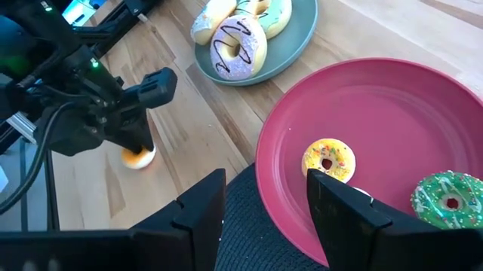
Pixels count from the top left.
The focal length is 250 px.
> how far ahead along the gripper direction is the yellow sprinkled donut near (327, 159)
~12.0 centimetres.
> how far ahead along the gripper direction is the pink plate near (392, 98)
~14.5 centimetres.
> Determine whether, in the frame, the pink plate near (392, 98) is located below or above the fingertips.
Above.
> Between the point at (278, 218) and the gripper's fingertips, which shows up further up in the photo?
The gripper's fingertips.
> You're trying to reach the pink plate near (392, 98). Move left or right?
Right.
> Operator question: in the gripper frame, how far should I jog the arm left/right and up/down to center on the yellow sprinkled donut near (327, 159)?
7.0 centimetres right, 5.0 centimetres down.
